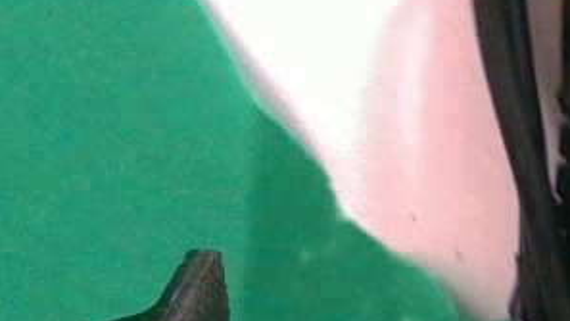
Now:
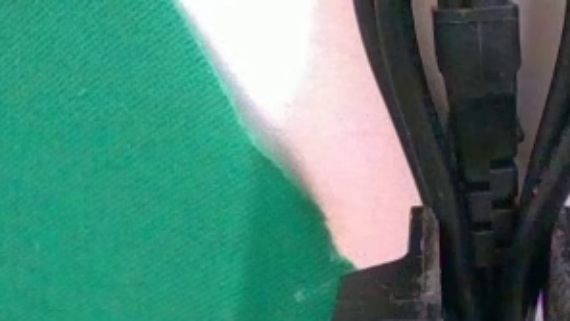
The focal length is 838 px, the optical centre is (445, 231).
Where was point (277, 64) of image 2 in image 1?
[279, 21]
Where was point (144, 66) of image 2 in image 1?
[144, 25]
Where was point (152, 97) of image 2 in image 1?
[152, 56]
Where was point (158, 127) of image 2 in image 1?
[159, 88]
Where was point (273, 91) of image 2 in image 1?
[275, 48]
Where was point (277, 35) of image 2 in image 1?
out of view
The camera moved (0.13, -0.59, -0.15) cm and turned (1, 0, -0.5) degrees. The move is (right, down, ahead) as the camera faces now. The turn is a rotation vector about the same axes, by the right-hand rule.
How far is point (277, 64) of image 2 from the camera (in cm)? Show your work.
Same point in image 1: (279, 21)
Lens distortion: small
Without the rotation = (279, 21) rotated by (-1, 0, 0.5) degrees = (281, 35)
Parallax in y = 35 - 64 = -29 px
Pixels from centre = 35 - 231 = -196 px
Depth = (focal length × move down - pixels from centre × move ahead) / parallax = (838 × (-0.59) - (-196) × (-0.15)) / (-29) = (-494.42 - 29.4) / (-29) = -523.82 / (-29) = 18.1 cm
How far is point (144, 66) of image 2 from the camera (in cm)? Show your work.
Same point in image 1: (144, 25)
Lens distortion: small
Without the rotation = (144, 25) rotated by (-1, 0, 0.5) degrees = (147, 38)
Parallax in y = 38 - 66 = -28 px
Pixels from centre = 38 - 231 = -193 px
Depth = (focal length × move down - pixels from centre × move ahead) / parallax = (838 × (-0.59) - (-193) × (-0.15)) / (-28) = (-494.42 - 28.95) / (-28) = -523.37 / (-28) = 18.7 cm
